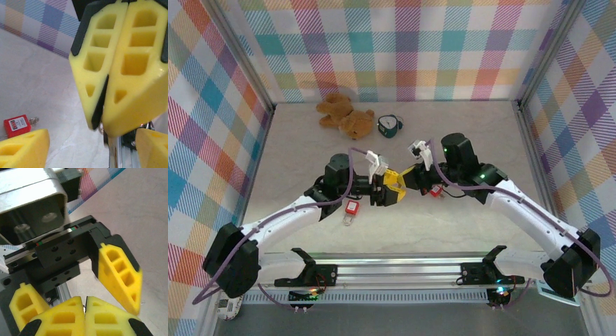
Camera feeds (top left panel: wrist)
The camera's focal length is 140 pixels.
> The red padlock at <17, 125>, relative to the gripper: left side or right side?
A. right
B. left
B
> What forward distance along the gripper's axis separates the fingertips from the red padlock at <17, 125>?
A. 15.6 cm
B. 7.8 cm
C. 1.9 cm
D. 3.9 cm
A
